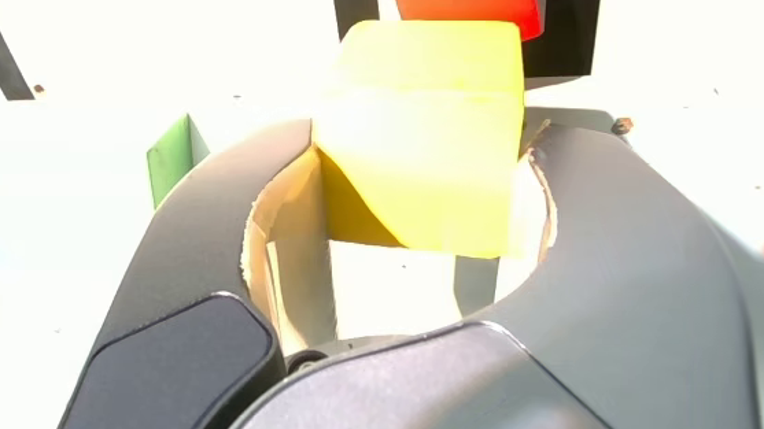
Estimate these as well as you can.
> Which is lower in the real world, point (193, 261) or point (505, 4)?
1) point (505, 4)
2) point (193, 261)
1
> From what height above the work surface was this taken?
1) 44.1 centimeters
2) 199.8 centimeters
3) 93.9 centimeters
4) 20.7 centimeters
4
